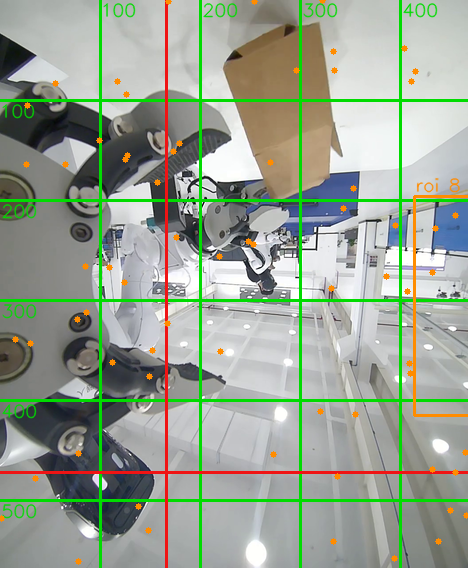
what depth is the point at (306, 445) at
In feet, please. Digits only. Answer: 12.2
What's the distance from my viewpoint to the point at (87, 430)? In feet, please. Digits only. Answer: 0.2
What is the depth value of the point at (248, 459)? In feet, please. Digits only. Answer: 11.6
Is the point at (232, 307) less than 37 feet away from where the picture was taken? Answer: Yes.
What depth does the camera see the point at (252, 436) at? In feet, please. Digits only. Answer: 13.0
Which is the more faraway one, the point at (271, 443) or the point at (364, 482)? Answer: point at (271, 443)
